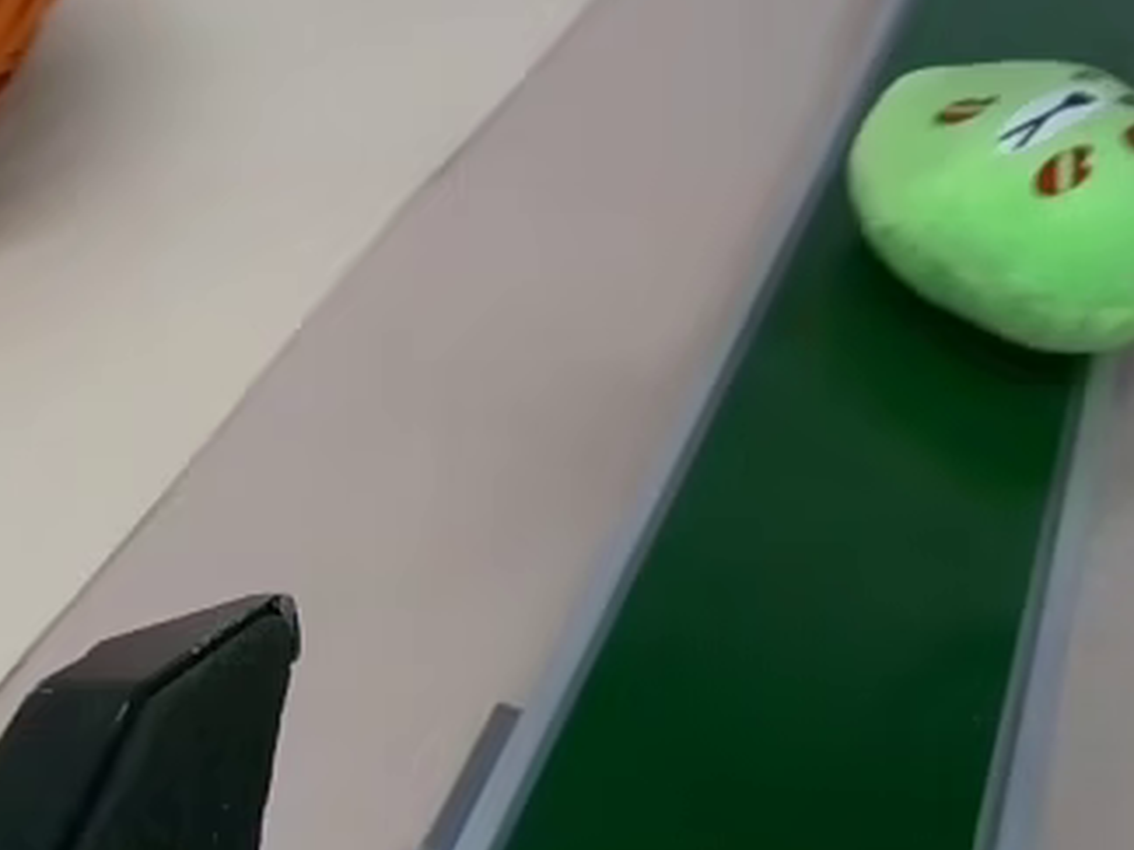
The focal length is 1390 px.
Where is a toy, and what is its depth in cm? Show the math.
Location: (1030, 194)
Edges: (971, 317), (1115, 81)
Span in the image = √((1115 − 971)² + (317 − 81)²) = 276 px
Real span ≈ 6.5 cm
Distance = focal length × real span ÷ span in the image = 1390 × 6.5 ÷ 276 = 32.7 cm
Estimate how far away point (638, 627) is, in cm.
27.0
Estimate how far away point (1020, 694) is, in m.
0.26
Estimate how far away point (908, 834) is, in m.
0.24
